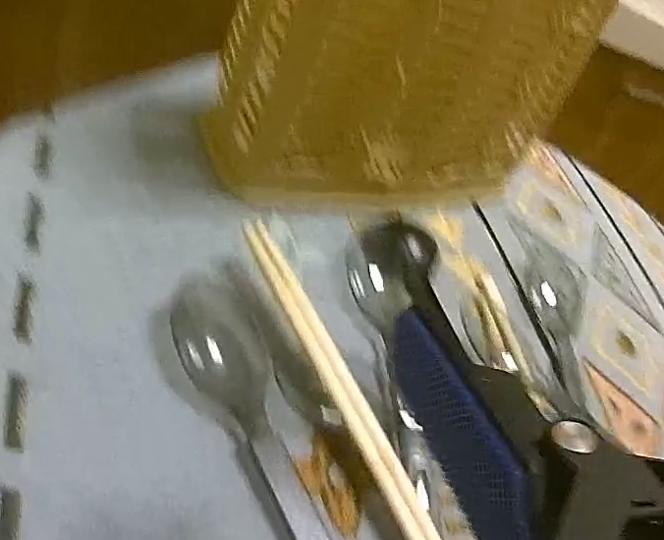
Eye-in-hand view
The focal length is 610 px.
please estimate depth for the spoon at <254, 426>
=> 20.4 cm.
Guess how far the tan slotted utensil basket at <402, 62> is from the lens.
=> 24.7 cm.
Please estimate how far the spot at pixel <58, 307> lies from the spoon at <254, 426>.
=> 8.3 cm.
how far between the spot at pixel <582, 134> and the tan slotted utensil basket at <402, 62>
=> 55.3 cm.
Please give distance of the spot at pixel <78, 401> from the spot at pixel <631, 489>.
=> 16.7 cm.
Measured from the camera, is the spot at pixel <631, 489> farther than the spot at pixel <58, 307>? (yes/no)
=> No.
